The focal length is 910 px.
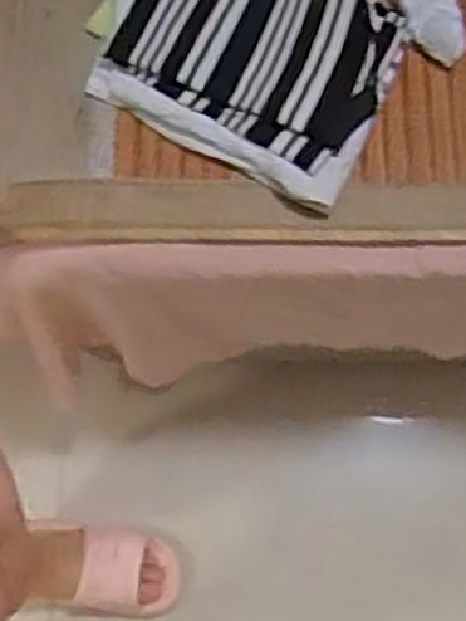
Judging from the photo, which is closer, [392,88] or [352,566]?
[392,88]

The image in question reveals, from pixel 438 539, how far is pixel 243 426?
330 mm

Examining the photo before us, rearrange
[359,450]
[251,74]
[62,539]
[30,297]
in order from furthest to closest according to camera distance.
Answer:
[359,450] > [62,539] > [30,297] > [251,74]

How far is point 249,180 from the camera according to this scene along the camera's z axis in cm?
91.2

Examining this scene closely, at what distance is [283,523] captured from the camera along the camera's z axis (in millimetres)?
1348

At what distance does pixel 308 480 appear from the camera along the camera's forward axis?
1.359 meters

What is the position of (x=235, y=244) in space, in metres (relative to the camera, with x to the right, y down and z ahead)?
(0.003, -0.066, 0.911)

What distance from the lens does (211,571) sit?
4.347 feet

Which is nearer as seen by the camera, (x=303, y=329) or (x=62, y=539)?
(x=303, y=329)

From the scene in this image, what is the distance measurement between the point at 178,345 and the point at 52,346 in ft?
0.483

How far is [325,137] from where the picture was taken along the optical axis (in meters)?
0.889

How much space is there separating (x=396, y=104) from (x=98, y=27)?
340 millimetres

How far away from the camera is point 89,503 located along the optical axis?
1.338m

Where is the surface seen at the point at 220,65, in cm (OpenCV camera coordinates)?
(-1.3, -25.0, 92.1)

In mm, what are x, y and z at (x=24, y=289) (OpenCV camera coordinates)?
(-223, -23, 998)

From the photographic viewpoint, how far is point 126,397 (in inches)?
53.46

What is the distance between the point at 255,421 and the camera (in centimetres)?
137.9

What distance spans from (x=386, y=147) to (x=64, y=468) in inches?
25.70

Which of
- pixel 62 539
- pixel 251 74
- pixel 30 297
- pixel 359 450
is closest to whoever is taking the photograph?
pixel 251 74

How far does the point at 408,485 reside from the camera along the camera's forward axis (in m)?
1.376

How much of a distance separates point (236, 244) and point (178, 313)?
15.7cm

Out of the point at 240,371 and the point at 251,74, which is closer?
the point at 251,74

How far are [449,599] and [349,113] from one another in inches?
30.61
